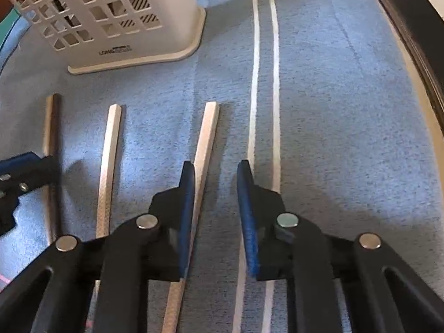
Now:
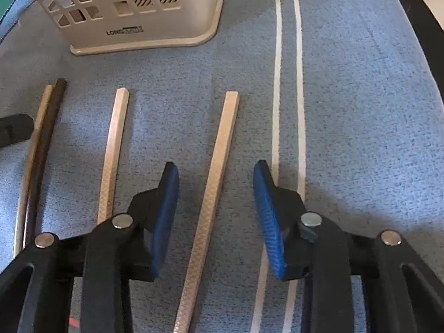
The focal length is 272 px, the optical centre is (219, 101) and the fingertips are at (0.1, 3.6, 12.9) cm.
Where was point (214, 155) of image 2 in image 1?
[196, 162]
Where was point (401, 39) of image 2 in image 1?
[376, 38]
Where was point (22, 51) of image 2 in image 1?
[24, 73]
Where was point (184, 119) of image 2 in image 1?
[170, 130]
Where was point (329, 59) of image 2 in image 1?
[305, 64]
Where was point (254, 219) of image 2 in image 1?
[232, 219]
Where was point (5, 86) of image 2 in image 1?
[10, 107]
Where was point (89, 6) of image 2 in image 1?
[80, 30]
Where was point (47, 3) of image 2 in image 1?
[42, 29]
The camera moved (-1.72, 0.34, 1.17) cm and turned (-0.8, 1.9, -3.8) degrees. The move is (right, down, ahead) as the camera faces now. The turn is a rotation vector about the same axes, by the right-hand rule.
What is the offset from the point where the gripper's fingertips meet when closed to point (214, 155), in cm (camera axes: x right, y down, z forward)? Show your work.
Match in image 1: (196, 162)
Lens distortion: small
Without the rotation = (196, 162) rotated by (0.8, -1.9, 3.8) degrees = (183, 156)
Disparity in x = 183 - 214 = -31 px
Pixels from centre = 183 - 219 = -36 px
Depth = (focal length · move right - pixels from centre · move ahead) / disparity = (272 · (-1.72) - (-36) · 1.17) / (-31) = (-467.84 - (-42.12)) / (-31) = -425.72 / (-31) = 13.7 cm
Right of the camera = (x - centre x) · depth / focal length = (214 - 219) · 13.7 / 272 = -0.3 cm
Down from the camera = (y - centre y) · depth / focal length = (155 - 101) · 13.7 / 272 = 2.7 cm
From the fingertips = (right, down, depth) - fingertips = (-0.3, 2.7, 13.7) - (0.1, 3.6, 12.9) = (-0.4, -0.9, 0.8) cm
Is that point where the fingertips would close? maybe
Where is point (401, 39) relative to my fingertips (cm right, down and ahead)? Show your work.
Match in image 1: (376, 38)
Lens distortion: too large to triangulate
Estimated depth ≈ 14.4 cm
Right of the camera ≈ 11.8 cm
Down from the camera ≈ -4.0 cm
From the fingertips = (right, down, depth) - fingertips = (11.8, -4.0, 14.4) - (0.1, 3.6, 12.9) = (11.7, -7.6, 1.5) cm
Is that point where the fingertips would close? no
